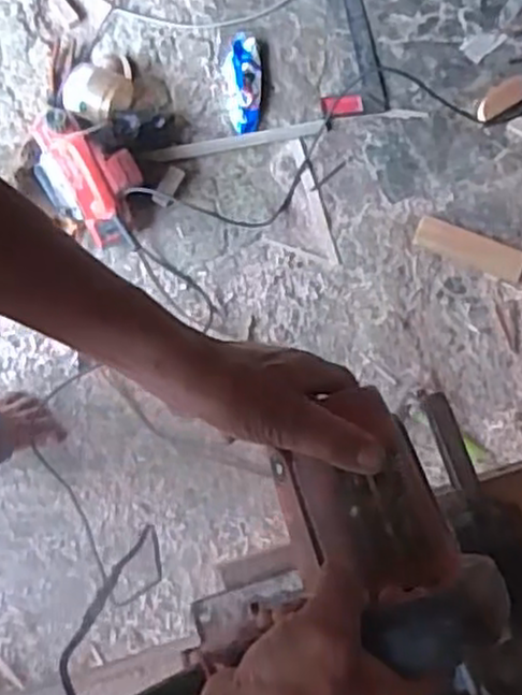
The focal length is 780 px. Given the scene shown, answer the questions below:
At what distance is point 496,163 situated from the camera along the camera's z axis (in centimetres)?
144.8

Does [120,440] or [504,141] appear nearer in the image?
[120,440]

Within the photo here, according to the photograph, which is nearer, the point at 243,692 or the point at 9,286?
the point at 243,692

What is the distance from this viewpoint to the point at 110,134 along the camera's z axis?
51.73 inches

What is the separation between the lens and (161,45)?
55.53 inches

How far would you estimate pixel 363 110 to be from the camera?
1.430 metres

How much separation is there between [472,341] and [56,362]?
71.3cm

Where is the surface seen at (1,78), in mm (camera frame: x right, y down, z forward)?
(-486, -504, 1376)

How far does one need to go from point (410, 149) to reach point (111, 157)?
0.546 meters

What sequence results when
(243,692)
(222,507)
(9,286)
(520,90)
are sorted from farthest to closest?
(520,90) → (222,507) → (9,286) → (243,692)

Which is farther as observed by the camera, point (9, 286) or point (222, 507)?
point (222, 507)

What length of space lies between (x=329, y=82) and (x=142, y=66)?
353 millimetres

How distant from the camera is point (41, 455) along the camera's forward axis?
1.282 m

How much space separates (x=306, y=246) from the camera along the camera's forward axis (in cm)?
138.6

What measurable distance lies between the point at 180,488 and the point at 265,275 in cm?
39.0

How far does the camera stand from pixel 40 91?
1376 millimetres

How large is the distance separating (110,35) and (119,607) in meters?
1.015

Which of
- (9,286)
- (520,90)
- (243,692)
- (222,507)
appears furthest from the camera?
(520,90)

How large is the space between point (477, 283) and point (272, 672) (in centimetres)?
112.7

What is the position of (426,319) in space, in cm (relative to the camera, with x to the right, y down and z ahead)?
(28.3, -5.3, 139.0)

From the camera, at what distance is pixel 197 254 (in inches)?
53.88

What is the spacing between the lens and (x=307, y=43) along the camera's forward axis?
1.439 m

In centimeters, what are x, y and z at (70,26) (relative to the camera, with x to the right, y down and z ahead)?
(-36.7, -62.1, 142.0)
